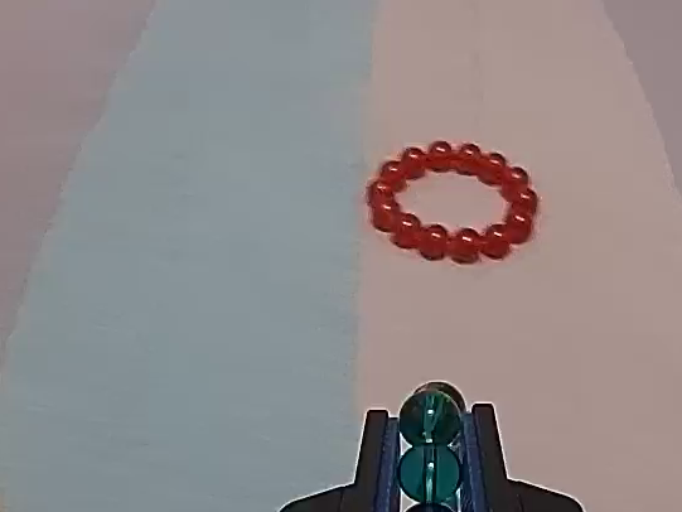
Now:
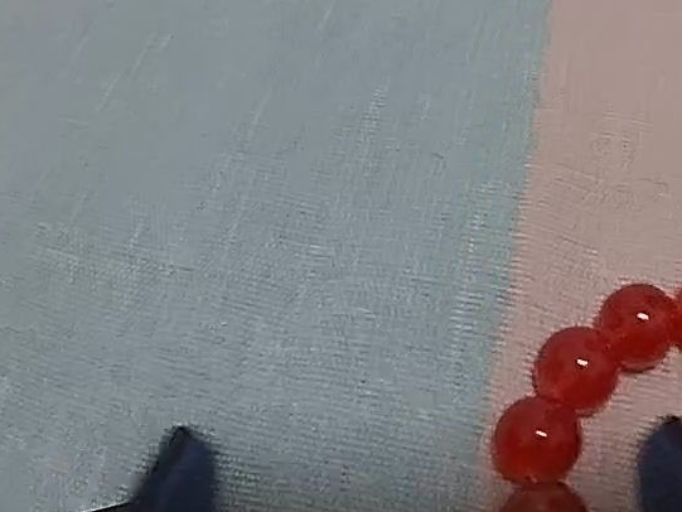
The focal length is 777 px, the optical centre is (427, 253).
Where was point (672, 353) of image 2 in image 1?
[427, 170]
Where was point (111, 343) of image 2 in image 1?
[224, 196]
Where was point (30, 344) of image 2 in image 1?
[190, 202]
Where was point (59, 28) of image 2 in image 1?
[160, 101]
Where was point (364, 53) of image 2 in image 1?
[300, 97]
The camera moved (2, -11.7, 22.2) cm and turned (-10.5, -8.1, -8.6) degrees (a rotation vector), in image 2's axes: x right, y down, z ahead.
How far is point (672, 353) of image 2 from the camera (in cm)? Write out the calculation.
Same point in image 1: (427, 170)
Lens distortion: too large to triangulate
Estimated depth ≈ 12.5 cm
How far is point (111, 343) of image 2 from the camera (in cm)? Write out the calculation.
Same point in image 1: (224, 196)
Lens distortion: too large to triangulate
Estimated depth ≈ 12.8 cm
